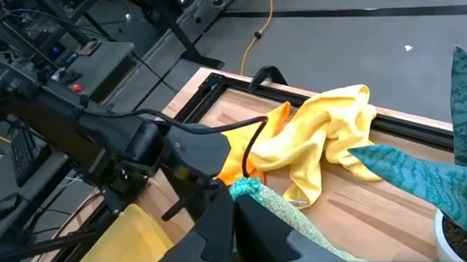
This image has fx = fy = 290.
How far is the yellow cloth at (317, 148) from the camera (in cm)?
46.8
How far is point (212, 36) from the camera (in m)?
3.111
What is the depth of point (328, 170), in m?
0.478
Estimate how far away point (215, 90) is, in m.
0.777
